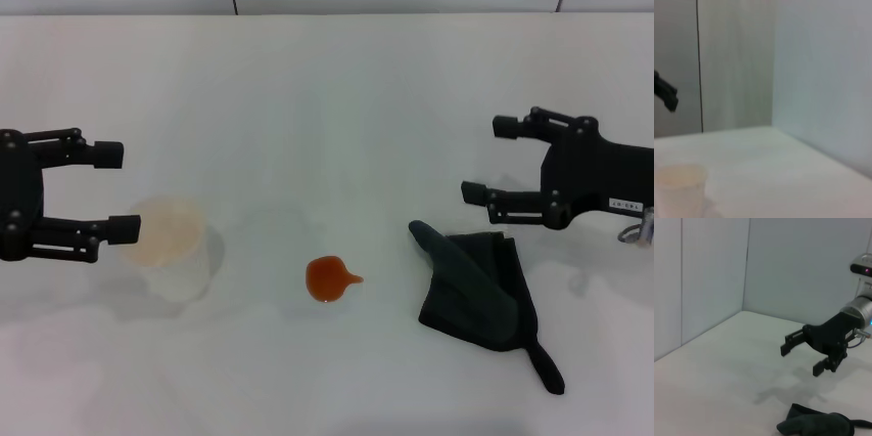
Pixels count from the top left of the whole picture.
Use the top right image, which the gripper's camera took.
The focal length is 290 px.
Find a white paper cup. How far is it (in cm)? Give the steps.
Position in the image: (679, 195)
Edges: (655, 197), (704, 197)
Size in the image = 704 − 655 = 49 px
True size ≈ 6.3 cm
Depth = focal length × true size ÷ size in the image = 290 × 6.3 ÷ 49 = 37.3 cm
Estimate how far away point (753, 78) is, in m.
1.351
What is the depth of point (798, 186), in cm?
55.6
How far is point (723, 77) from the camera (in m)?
1.623
